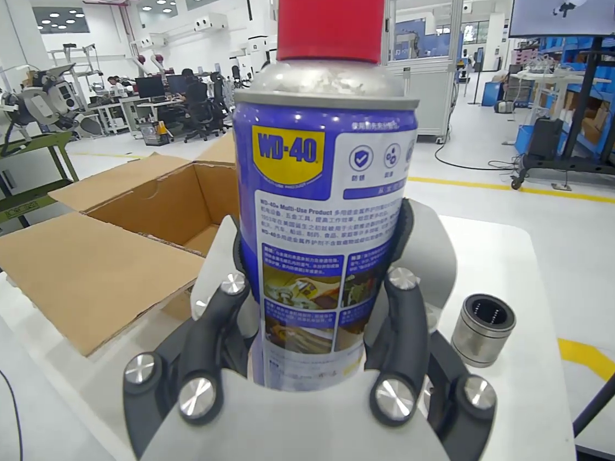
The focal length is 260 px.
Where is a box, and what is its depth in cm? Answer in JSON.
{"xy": [132, 220], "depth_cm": 44.7}
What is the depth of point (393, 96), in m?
0.075
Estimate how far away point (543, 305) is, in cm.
34.2
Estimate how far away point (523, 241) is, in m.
0.461
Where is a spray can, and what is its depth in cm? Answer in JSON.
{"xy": [321, 186], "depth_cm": 7.3}
